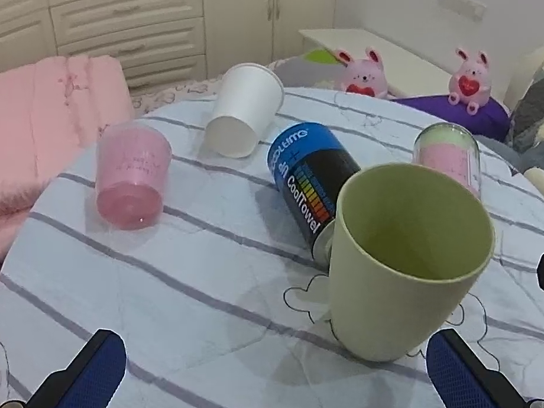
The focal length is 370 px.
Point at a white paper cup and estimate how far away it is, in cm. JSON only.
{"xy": [250, 96], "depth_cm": 34.0}
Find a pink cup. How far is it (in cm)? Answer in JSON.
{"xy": [135, 154], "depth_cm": 26.4}
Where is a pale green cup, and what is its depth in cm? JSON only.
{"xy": [414, 240], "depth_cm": 20.4}
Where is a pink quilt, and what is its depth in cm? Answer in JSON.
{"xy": [52, 109], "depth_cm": 82.8}
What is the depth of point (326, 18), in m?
1.884
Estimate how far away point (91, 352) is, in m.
0.090
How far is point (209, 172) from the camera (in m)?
0.335
